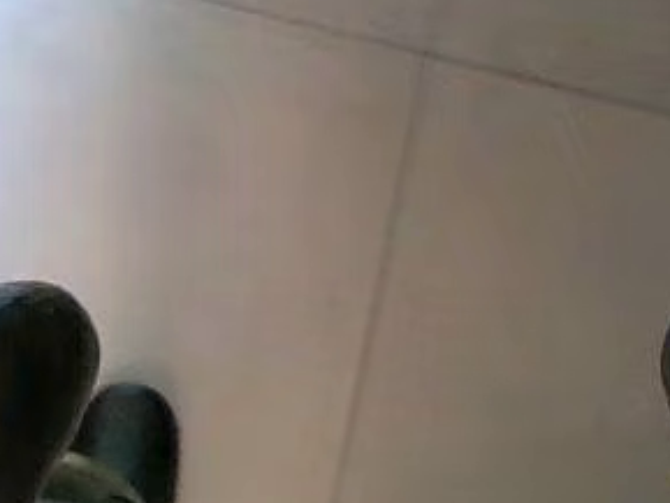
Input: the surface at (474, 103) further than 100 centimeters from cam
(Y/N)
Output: N.
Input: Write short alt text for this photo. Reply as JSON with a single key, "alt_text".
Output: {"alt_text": "A plain floor with thin dark seam lines, with dark rounded objects at the edges of the view"}
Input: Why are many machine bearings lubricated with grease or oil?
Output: Lubrication reduces friction and wear between the moving parts.
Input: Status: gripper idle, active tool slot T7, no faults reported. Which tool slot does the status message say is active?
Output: T7
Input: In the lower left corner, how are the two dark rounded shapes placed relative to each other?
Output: Side by side
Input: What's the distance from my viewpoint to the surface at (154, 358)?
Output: 59.9 centimeters.
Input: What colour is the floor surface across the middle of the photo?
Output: Beige-grey
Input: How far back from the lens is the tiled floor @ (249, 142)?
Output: 61.5 centimeters.
